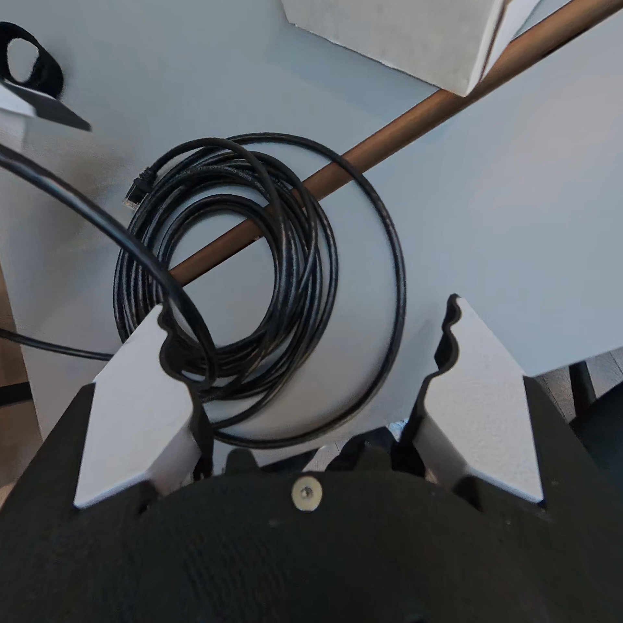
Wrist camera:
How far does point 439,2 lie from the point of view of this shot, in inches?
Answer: Maybe 5.0 in.
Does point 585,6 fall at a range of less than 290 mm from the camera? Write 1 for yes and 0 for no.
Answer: 1
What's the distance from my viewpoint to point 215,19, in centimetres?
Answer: The camera is 22.3 cm from point 215,19.
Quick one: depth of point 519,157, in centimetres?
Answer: Its depth is about 15.1 cm.
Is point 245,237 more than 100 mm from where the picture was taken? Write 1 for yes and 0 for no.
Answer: 1
